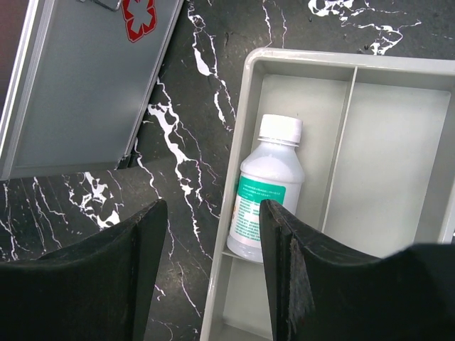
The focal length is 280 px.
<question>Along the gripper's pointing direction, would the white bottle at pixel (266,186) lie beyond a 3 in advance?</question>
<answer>no</answer>
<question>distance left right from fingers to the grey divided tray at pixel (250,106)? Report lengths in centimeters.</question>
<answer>2.6 cm to the right</answer>
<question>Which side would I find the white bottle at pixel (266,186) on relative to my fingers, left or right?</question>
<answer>right</answer>
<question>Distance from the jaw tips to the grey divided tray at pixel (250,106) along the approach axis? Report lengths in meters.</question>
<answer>0.083 m</answer>
